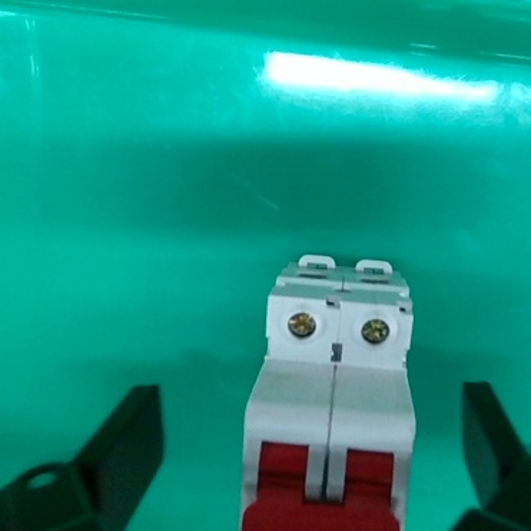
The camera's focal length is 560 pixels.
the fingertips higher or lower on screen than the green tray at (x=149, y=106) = Lower.
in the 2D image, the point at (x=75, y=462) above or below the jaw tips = Below.
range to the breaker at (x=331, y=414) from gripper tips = 5 cm.
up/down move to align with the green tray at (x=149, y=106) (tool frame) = 9 cm up.
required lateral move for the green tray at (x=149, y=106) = Left.
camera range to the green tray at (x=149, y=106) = 17 cm.
